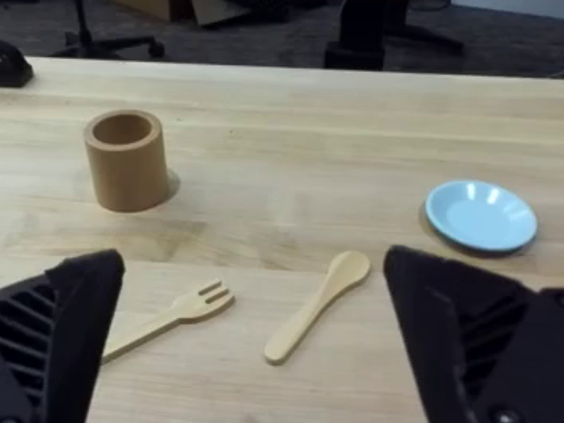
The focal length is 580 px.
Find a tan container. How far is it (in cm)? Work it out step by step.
Position in the image: (124, 145)
Opposite edges: (119, 112), (136, 211)
Size in the image = sqrt((136 - 119)**2 + (211 - 112)**2) = 100 px
Actual size ~ 7.8 cm
Depth = focal length * actual size / size in the image = 580 * 7.8 / 100 = 45.2 cm
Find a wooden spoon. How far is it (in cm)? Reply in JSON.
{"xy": [350, 264], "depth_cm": 40.5}
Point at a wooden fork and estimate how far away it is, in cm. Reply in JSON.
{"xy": [205, 302], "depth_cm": 37.6}
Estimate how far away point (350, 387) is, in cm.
33.0
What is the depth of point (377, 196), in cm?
46.6
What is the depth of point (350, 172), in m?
0.49
